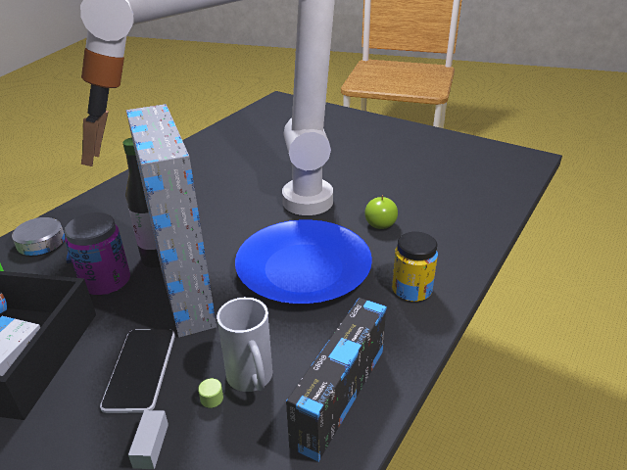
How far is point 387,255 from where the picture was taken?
0.996 metres

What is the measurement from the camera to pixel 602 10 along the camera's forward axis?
356.4cm

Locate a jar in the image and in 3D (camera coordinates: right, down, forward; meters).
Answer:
[414,266], at (0.156, 0.049, 0.845)

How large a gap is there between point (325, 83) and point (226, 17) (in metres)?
3.671

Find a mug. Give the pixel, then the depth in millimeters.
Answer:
[245,344], 696 millimeters

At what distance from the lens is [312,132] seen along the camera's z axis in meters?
1.008

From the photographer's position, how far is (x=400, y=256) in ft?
2.812

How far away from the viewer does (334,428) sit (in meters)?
0.683

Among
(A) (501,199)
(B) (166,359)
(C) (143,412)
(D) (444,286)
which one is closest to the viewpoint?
(C) (143,412)

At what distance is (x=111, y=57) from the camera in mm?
919

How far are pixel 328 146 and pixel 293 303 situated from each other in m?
0.328

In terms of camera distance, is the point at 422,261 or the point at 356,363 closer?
the point at 356,363

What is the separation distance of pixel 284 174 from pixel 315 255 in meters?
0.316

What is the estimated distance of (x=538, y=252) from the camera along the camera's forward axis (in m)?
2.093

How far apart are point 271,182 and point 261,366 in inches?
23.93

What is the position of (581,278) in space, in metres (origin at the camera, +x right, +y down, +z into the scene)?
(0.958, 0.156, 1.962)

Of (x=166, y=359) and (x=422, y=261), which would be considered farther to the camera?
(x=422, y=261)

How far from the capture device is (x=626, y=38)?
3616 mm

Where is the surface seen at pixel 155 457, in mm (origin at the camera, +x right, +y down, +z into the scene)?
(-190, 268, 659)
